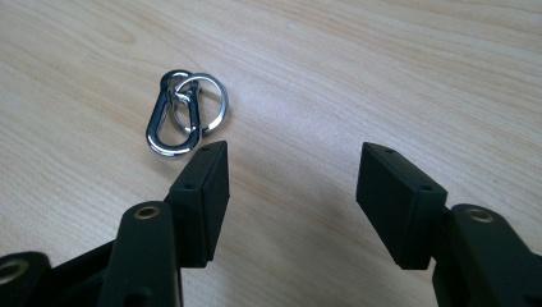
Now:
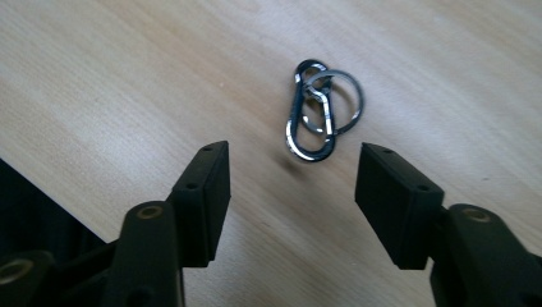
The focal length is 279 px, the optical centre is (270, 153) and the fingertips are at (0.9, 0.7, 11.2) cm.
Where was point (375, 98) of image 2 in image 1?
[244, 95]
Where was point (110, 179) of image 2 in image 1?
out of view
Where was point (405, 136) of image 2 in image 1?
[277, 124]
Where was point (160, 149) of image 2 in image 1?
[35, 175]
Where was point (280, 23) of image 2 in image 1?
[153, 48]
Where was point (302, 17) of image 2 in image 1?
[173, 40]
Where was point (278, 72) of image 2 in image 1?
[152, 87]
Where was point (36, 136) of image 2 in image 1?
out of view
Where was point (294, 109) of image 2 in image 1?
[156, 112]
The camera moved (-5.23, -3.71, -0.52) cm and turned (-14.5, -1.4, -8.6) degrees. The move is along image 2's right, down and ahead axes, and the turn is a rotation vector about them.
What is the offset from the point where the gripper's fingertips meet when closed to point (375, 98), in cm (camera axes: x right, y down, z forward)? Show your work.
Same point in image 1: (244, 95)
Lens distortion: small
Without the rotation = (244, 95) rotated by (14.5, 1.4, 8.6) degrees = (264, 13)
Shift in x = 264 - 375 = -111 px
Pixels from centre = 264 - 270 = -6 px
Depth = (focal length · move right - pixels from centre · move ahead) / shift = (279 · (-5.23) - (-6) · (-0.52)) / (-111) = (-1459.17 - 3.12) / (-111) = -1462.29 / (-111) = 13.2 cm
Right of the camera = (x - centre x) · depth / focal length = (375 - 270) · 13.2 / 279 = 5.0 cm
Down from the camera = (y - centre y) · depth / focal length = (98 - 153) · 13.2 / 279 = -2.6 cm
From the fingertips = (right, down, depth) - fingertips = (5.0, -2.6, 13.2) - (0.9, 0.7, 11.2) = (4.1, -3.3, 2.0) cm
Between the fingers? no
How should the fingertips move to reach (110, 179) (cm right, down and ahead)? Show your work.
Same point in image 1: out of view, so can't triangulate
Estimated depth ≈ 13.5 cm
Right of the camera = (x - centre x) · depth / focal length = (110 - 270) · 13.5 / 279 = -7.7 cm
Down from the camera = (y - centre y) · depth / focal length = (179 - 153) · 13.5 / 279 = 1.3 cm
From the fingertips = (right, down, depth) - fingertips = (-7.7, 1.3, 13.5) - (0.9, 0.7, 11.2) = (-8.6, 0.6, 2.3) cm
Between the fingers? no
